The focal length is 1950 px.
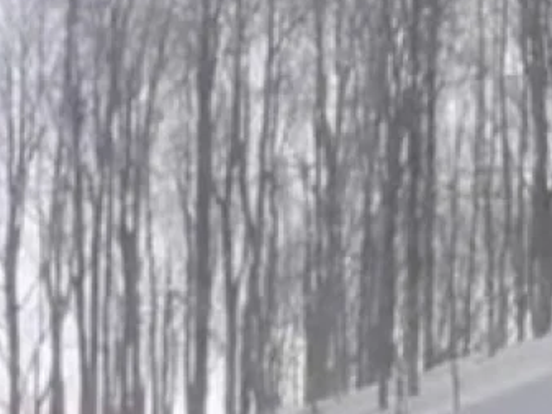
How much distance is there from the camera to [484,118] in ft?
109

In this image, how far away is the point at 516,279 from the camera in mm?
33694

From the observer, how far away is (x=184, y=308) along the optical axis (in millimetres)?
35603

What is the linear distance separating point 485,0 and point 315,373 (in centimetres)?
673

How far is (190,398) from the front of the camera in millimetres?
27054

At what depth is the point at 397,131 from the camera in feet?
87.5

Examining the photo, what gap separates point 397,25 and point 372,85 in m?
2.08

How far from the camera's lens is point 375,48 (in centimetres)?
2974

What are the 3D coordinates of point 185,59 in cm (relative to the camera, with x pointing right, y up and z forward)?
(-138, 225, 2998)

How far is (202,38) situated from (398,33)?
3081mm

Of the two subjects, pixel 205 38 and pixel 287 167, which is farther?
pixel 287 167

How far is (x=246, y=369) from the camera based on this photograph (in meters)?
25.8

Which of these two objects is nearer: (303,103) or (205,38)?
(205,38)

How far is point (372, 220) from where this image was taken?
101 ft

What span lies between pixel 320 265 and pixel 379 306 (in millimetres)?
3988

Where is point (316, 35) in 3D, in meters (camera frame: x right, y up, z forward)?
(0.63, 2.69, 30.95)

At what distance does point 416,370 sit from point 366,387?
483 cm

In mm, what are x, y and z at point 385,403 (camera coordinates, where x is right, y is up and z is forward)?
(1427, -2566, 25612)

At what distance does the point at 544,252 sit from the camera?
98.5ft

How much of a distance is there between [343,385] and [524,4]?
9350 millimetres
